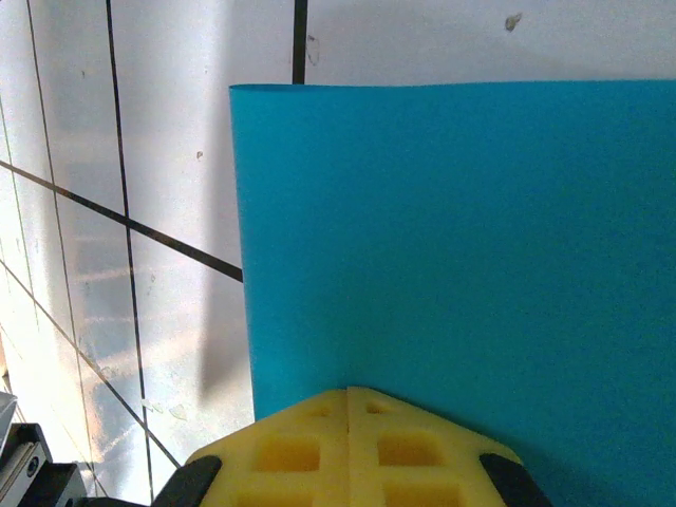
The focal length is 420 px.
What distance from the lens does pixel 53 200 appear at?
23.7 cm

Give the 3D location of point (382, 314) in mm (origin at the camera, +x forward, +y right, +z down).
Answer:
(75, 8, 10)

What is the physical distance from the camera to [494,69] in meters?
0.06

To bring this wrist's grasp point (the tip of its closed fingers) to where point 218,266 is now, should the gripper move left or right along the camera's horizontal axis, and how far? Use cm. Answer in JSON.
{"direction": "left", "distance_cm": 3.8}

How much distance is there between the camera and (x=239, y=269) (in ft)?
0.39

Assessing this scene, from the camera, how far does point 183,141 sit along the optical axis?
0.412 ft

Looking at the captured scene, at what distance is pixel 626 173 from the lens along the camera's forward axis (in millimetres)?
49

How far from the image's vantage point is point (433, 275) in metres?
0.07

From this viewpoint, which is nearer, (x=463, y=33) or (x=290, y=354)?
(x=463, y=33)

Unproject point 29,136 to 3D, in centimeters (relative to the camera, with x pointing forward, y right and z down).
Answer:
(24.7, -18.5, -7.3)

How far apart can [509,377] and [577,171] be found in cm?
3.2

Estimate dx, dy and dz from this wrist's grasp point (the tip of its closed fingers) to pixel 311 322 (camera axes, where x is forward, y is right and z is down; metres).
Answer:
(-0.007, -0.008, -0.021)

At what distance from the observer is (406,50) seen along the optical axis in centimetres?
7.0

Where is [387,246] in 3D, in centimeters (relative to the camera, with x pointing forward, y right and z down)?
(7.1, 0.8, -0.2)

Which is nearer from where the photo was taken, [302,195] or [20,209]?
[302,195]

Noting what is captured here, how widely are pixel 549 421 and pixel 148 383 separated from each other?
0.17m

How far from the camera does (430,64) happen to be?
68 millimetres

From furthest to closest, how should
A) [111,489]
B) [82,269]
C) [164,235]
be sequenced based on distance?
[111,489] > [82,269] > [164,235]

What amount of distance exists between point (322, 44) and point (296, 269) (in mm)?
45

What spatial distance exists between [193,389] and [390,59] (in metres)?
0.13

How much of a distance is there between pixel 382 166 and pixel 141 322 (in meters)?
0.15

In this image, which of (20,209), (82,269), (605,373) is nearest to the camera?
(605,373)

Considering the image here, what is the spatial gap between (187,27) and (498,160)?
98 mm

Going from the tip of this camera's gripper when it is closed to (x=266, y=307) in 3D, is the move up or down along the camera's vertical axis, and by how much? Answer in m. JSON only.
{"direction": "up", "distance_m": 0.023}

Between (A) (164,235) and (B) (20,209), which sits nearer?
(A) (164,235)

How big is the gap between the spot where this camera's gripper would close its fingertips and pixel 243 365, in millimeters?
44

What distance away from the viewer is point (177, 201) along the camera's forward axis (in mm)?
135
